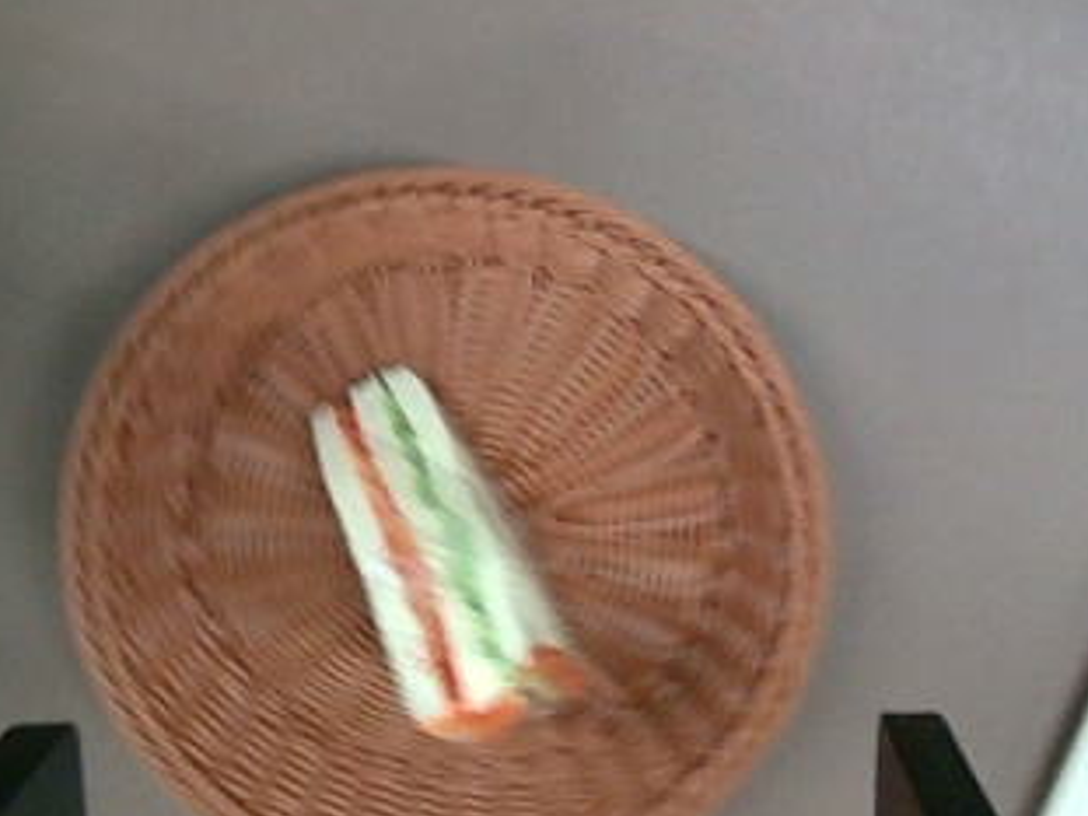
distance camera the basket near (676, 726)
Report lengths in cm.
Its depth is about 55.6 centimetres.
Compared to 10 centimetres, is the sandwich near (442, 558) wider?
nope
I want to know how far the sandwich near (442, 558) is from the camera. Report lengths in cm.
47.8 centimetres, roughly.
